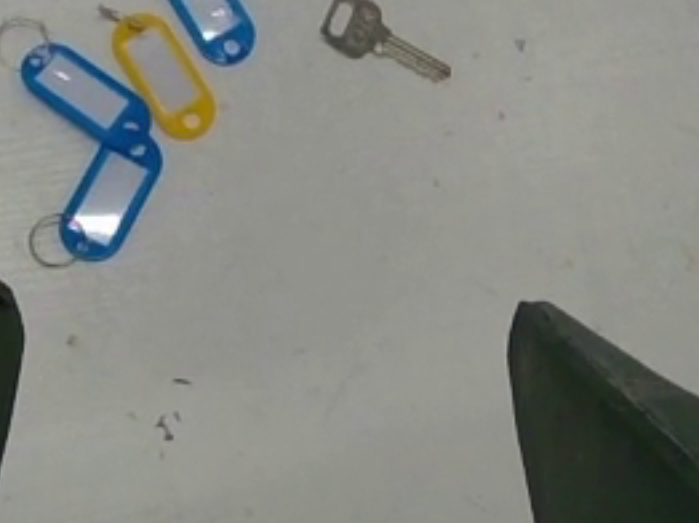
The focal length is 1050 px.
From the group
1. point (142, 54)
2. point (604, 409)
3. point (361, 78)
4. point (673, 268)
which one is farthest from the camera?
point (673, 268)

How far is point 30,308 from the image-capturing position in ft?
1.111

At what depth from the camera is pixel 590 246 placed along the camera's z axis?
1.344 ft

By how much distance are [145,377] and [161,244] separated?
0.045 meters

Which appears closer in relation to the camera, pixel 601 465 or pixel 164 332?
pixel 601 465

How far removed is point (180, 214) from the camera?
0.359 meters

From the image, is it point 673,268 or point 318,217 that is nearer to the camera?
point 318,217

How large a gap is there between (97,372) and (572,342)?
0.809ft

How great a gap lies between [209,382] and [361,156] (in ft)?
0.324

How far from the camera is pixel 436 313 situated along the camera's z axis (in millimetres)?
385

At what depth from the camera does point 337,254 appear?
1.233 ft

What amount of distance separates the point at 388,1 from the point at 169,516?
0.664 ft

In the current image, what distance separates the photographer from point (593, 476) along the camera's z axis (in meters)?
0.109

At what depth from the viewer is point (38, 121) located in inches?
13.66

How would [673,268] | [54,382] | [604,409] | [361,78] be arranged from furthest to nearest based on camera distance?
[673,268] → [361,78] → [54,382] → [604,409]

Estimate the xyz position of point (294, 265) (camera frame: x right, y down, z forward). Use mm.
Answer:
(-20, 1, 370)

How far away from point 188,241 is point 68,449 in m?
0.079

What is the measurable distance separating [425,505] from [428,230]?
98mm

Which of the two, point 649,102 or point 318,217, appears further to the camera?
point 649,102

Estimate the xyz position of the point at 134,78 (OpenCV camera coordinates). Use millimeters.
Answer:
(-75, -64, 359)

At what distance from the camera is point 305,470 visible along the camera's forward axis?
36.2cm

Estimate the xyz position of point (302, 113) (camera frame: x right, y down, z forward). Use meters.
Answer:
(-0.017, -0.054, 0.378)

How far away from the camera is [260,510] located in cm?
35.5
